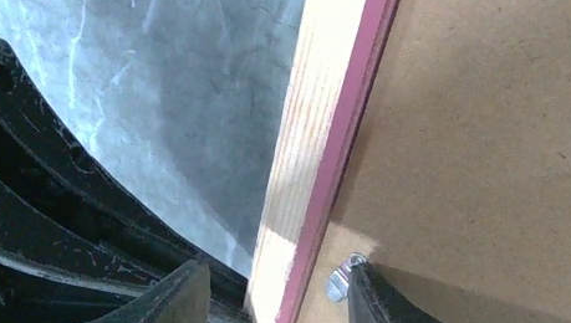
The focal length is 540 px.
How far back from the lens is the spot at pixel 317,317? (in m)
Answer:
about 0.173 meters
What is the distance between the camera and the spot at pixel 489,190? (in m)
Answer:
about 0.112 meters
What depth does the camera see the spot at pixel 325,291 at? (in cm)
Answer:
about 16.5 centimeters
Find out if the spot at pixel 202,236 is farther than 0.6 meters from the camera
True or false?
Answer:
false
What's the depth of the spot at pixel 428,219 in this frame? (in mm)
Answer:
about 127 millimeters
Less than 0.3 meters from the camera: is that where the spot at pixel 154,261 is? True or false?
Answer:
true
